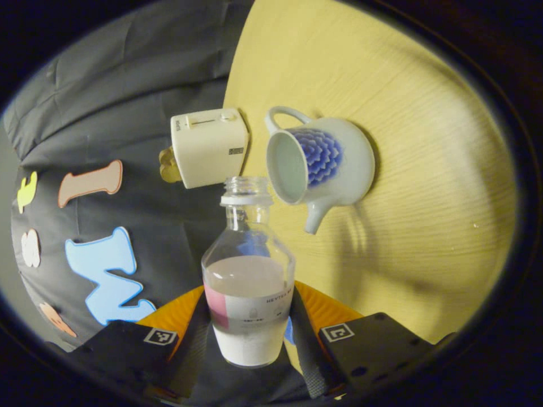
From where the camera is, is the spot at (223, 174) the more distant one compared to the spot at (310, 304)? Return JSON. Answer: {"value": true}
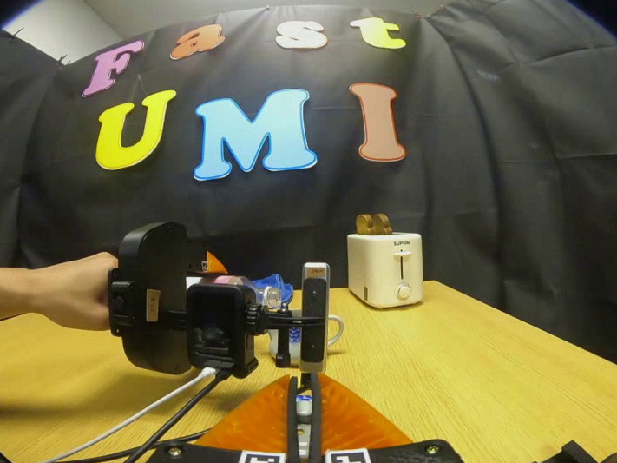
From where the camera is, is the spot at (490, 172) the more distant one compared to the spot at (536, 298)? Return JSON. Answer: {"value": true}
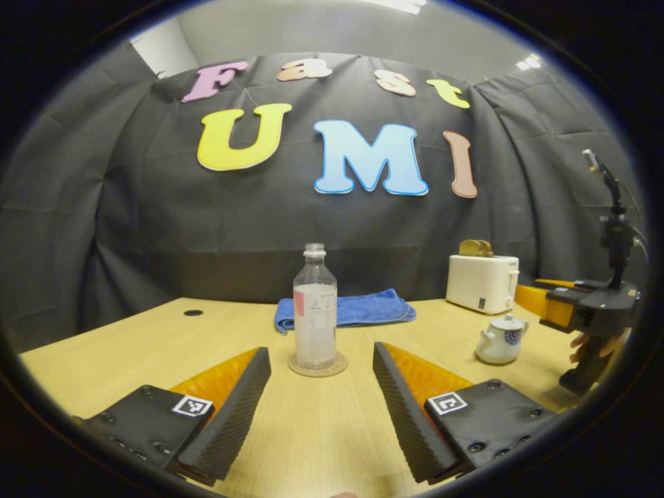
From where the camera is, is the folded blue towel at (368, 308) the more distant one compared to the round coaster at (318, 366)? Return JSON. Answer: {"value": true}
